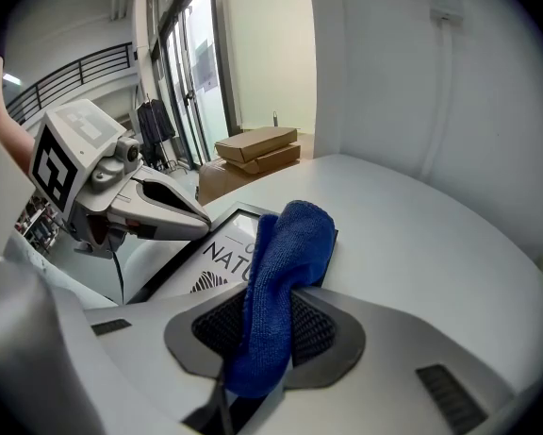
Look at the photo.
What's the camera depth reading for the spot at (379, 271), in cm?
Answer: 12.6 cm
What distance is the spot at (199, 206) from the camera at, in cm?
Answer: 16.6 cm
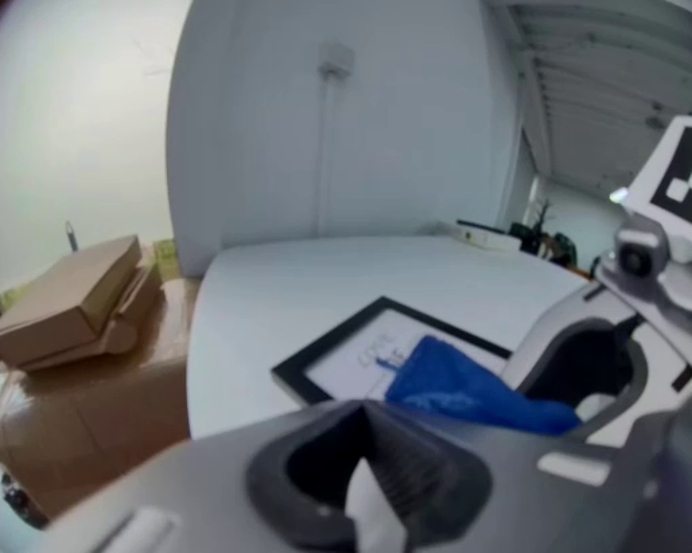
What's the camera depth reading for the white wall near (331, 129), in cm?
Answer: 47.9 cm
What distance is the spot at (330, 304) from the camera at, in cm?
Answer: 23.5 cm
